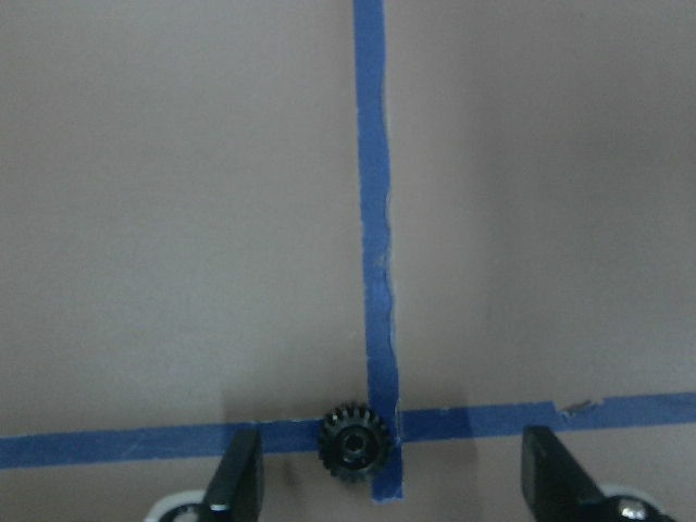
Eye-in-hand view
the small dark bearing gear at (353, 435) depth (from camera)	153 mm
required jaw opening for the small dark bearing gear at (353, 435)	22 mm
